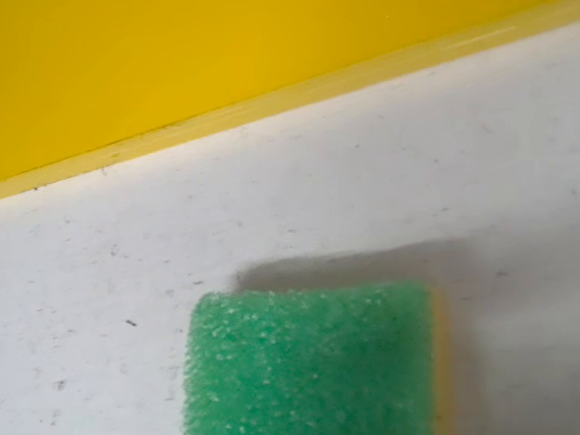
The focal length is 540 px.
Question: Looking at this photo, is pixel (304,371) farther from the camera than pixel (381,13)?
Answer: No.

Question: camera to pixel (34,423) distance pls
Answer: The camera is 0.195 m from pixel (34,423).

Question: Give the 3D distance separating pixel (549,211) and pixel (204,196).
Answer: Looks like 0.109 m.

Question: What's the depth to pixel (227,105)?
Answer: Around 0.183 m.

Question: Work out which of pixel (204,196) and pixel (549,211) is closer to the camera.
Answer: Pixel (549,211), by the look of it.

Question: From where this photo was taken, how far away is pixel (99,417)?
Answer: Approximately 0.183 m.

